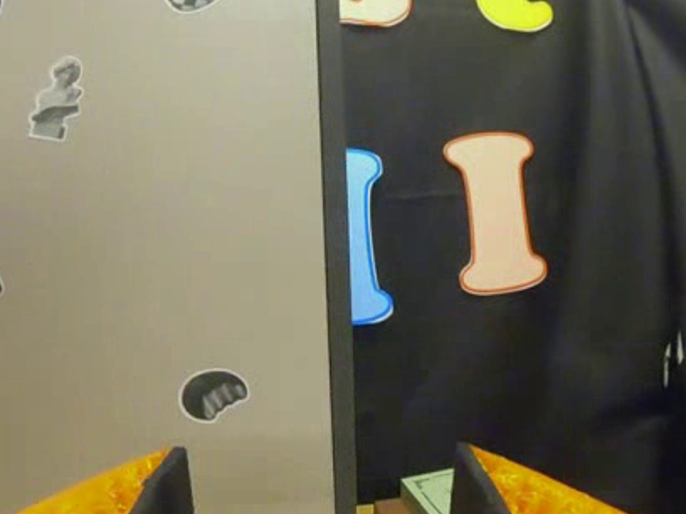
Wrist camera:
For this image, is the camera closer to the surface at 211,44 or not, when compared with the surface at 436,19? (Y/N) Y
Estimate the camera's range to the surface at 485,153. about 96.8 cm
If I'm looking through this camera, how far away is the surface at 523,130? about 98.4 cm
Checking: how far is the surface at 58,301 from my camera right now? about 32.6 cm
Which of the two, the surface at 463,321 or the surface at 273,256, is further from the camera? the surface at 463,321
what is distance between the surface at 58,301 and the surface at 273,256 about 15.3 cm
